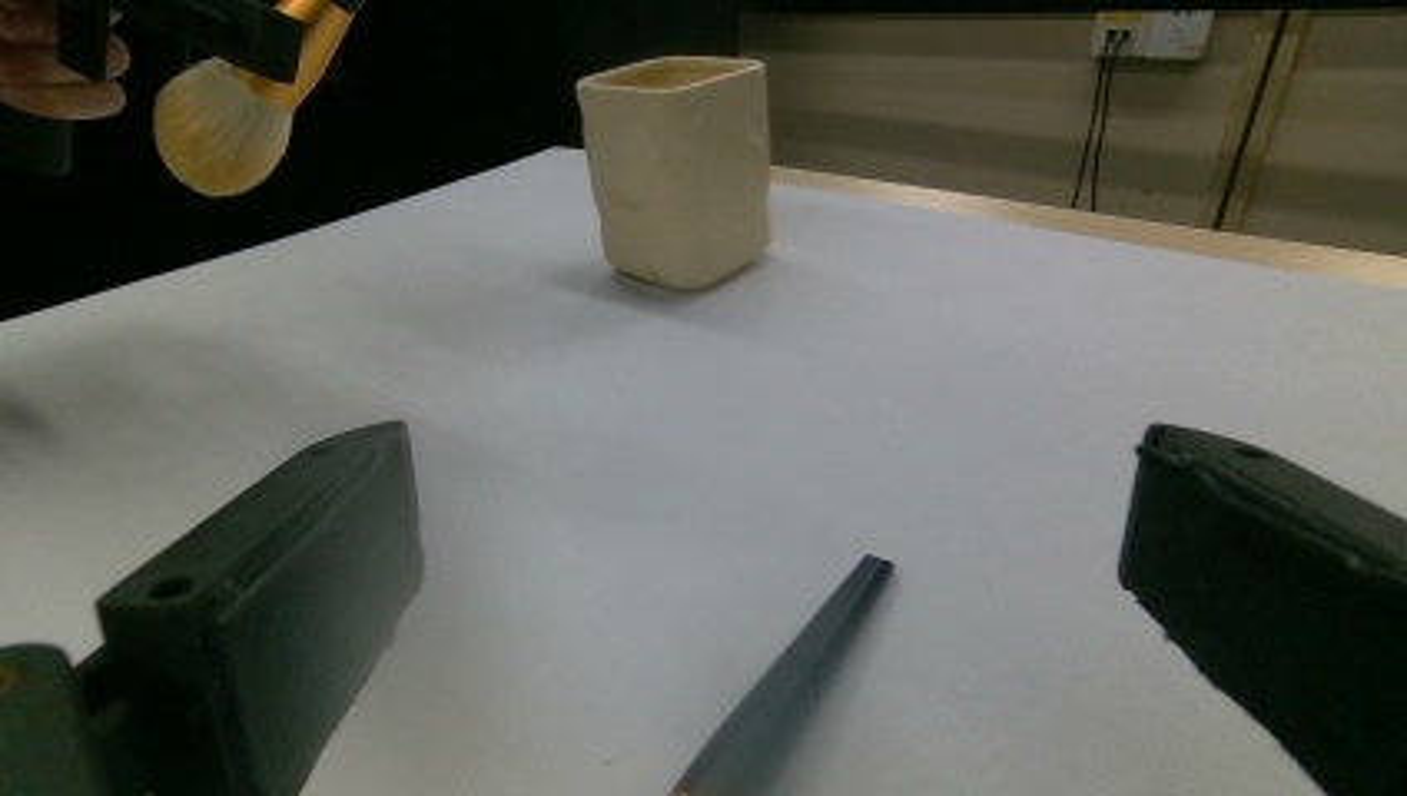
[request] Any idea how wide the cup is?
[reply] approx. 9.5 centimeters
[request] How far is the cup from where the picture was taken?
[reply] approx. 35.5 centimeters
